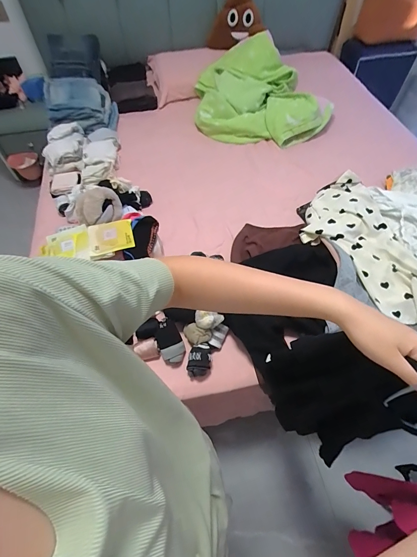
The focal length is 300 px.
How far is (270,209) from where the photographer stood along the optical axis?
4.094ft

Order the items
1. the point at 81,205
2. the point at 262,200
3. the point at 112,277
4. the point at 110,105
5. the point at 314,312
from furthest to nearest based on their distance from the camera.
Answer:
the point at 110,105
the point at 262,200
the point at 81,205
the point at 314,312
the point at 112,277

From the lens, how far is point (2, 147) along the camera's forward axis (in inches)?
80.30

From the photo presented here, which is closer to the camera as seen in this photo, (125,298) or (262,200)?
(125,298)

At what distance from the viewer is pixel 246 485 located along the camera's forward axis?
1.257m

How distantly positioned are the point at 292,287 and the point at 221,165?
1.255 metres

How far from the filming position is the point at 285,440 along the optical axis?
136.2 centimetres

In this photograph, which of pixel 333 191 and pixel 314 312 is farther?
pixel 333 191

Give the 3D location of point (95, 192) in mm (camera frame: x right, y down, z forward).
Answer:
(-395, -300, 1034)

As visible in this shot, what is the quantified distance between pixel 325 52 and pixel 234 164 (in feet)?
4.430

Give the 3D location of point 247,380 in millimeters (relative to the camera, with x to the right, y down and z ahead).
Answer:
(111, 293, 849)

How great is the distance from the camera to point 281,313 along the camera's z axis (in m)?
0.358

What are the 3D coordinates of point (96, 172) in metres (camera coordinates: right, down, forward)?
(-0.475, -0.449, 1.260)

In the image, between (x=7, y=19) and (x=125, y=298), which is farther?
(x=7, y=19)

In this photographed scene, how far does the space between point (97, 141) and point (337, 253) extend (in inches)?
46.93

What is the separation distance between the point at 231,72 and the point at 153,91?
1.494ft

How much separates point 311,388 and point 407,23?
96.25 inches

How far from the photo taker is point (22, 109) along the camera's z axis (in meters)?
1.911

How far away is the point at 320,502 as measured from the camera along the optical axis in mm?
1114

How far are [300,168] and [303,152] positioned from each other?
5.16 inches

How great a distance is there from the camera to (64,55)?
1551mm

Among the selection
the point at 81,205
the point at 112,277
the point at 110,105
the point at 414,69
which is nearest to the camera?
the point at 112,277

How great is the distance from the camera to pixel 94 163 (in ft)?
4.269
